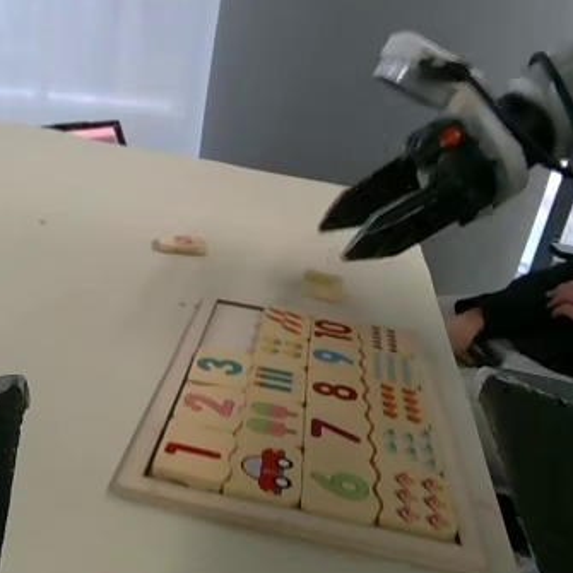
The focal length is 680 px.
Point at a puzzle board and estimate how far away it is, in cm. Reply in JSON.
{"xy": [291, 423], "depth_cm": 29.4}
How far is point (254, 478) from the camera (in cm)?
25.6
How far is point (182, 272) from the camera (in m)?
0.460
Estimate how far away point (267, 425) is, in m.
0.290
